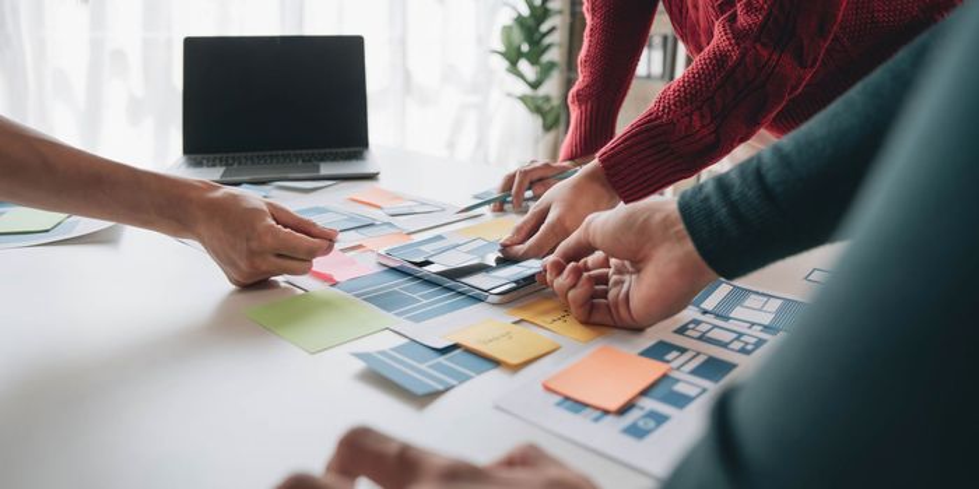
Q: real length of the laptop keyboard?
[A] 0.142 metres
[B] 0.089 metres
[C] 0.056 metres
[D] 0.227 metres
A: D
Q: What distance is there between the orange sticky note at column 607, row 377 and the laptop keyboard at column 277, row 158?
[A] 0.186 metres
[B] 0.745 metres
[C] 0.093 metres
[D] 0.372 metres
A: B
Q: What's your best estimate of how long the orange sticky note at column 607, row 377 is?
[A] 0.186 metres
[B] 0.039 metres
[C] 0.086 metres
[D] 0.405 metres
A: C
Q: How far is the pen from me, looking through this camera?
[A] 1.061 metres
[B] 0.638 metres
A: A
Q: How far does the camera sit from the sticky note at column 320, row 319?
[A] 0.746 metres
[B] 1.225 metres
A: A
